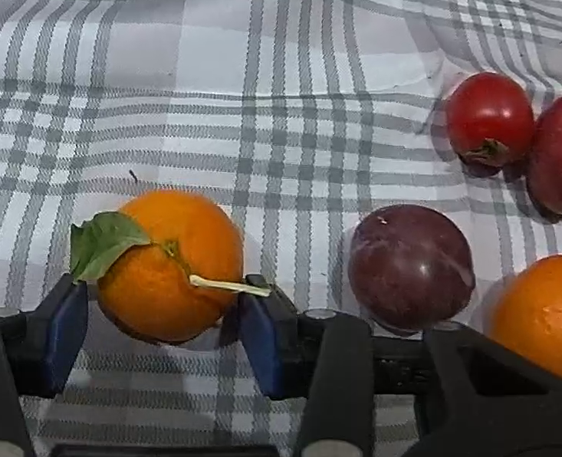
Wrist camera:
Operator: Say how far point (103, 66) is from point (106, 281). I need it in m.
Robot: roughly 0.09 m
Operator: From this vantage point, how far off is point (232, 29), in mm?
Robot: roughly 207 mm
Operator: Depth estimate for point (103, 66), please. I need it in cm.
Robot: roughly 19 cm
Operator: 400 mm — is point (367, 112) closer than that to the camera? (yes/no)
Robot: yes
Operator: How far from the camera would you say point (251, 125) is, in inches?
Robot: roughly 8 in
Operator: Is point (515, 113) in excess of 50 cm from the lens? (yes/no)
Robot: no
